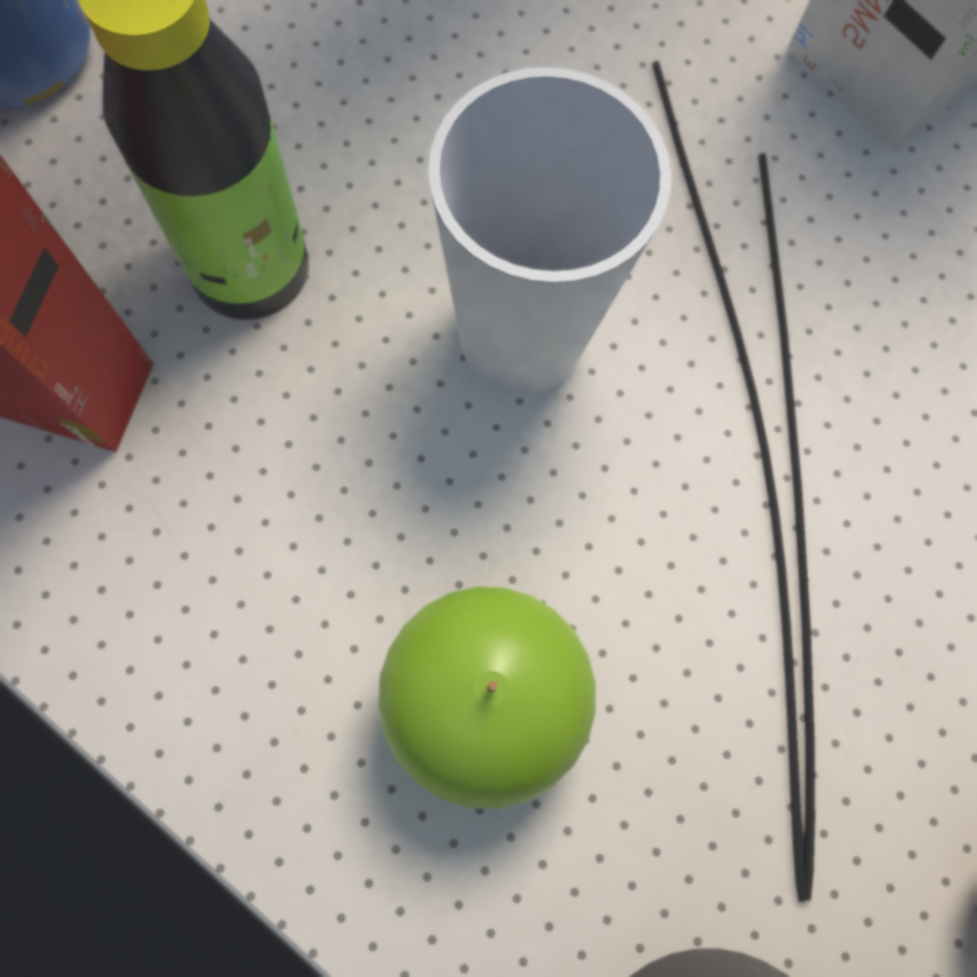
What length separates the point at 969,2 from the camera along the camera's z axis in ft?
1.130

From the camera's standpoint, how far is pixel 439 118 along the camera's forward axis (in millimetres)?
412

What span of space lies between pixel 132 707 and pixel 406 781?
0.098 meters

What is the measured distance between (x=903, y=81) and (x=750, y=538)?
7.46 inches

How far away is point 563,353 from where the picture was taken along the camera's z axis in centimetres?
33.9

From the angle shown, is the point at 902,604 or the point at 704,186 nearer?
the point at 902,604

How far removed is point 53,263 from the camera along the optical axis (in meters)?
0.287

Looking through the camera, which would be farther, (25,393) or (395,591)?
(395,591)

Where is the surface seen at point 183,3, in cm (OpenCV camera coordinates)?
(-7.6, -12.1, 24.9)

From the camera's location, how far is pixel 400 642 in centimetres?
30.9

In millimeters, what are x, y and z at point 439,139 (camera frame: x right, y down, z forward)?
(-14, -98, 281)

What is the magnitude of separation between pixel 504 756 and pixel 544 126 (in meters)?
0.190

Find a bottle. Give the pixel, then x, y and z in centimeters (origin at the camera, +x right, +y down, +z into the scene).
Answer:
[201,151], at (-8.1, -9.6, 28.4)

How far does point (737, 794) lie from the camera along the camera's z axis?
345 millimetres

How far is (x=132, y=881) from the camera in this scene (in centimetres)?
114.3

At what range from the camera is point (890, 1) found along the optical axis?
1.213ft

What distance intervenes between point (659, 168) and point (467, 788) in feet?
0.614

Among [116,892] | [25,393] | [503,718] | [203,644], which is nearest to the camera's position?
[503,718]
